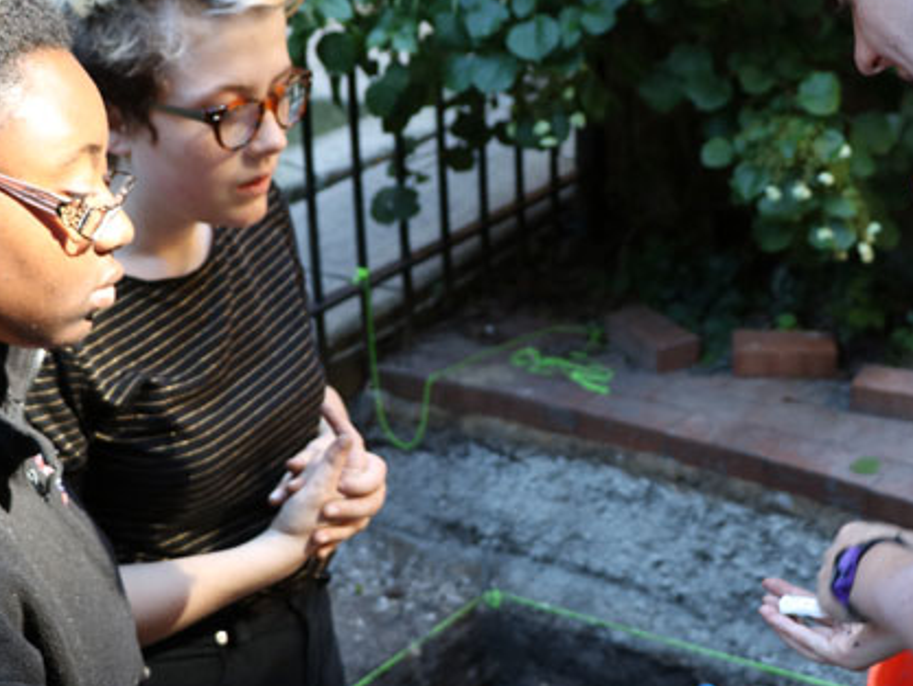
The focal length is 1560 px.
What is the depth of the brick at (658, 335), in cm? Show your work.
Endpoints: (606, 317), (692, 367)
Actual span: about 26.0 cm
Span in the image = sqrt((692 - 606)^2 + (367 - 317)^2) = 99 px
Depth = focal length * actual span / span in the image = 1560 * 26.0 / 99 = 409.7 cm
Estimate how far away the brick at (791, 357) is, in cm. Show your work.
Endpoints: (731, 353), (839, 356)
Actual span: about 27.5 cm
Span in the image = sqrt((839 - 731)^2 + (356 - 353)^2) = 108 px
Depth = focal length * actual span / span in the image = 1560 * 27.5 / 108 = 397.2 cm
